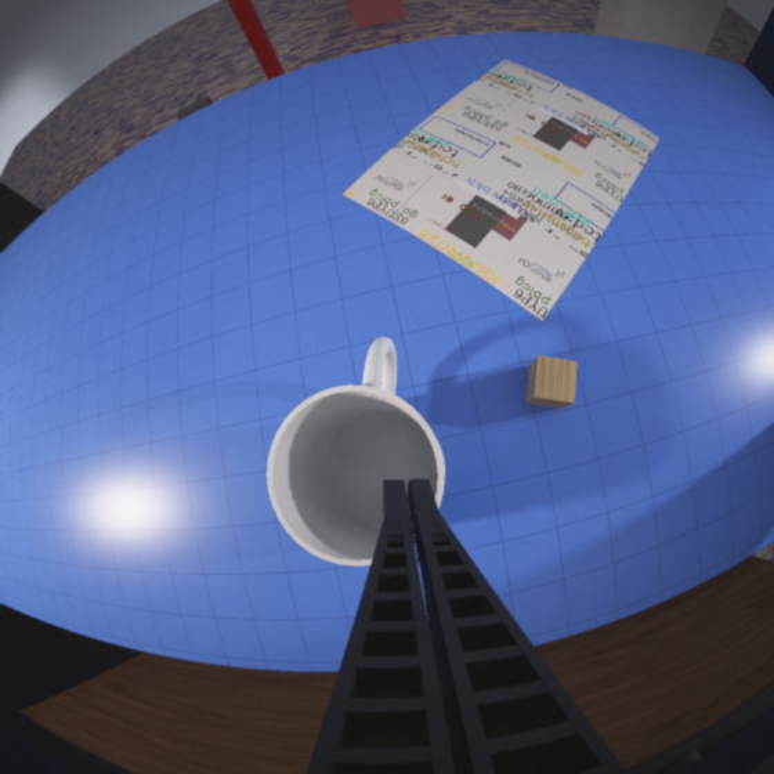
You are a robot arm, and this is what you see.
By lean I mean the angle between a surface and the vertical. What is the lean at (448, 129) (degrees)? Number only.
90
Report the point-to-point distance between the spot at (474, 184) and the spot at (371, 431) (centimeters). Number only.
23
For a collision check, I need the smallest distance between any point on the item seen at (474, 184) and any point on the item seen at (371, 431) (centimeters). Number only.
10
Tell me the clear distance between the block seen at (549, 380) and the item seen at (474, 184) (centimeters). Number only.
4
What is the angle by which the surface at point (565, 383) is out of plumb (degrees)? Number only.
90
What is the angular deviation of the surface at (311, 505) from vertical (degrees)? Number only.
0
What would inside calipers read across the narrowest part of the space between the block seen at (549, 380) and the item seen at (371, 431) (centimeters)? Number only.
7
